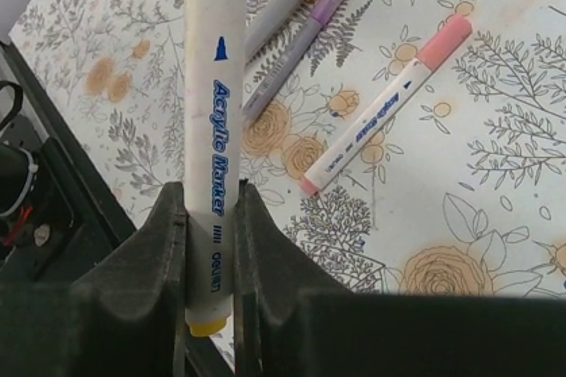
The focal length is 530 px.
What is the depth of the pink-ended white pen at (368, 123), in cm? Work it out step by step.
Physical span ≈ 12.3 cm
Endpoints: (304, 191), (467, 19)
Span in pixels = √((467 − 304)² + (191 − 19)²) = 237 px
Depth = focal length × physical span / span in pixels = 530 × 12.3 / 237 = 27.5 cm
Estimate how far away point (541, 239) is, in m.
0.218
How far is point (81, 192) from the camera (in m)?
0.447
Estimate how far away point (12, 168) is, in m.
0.467
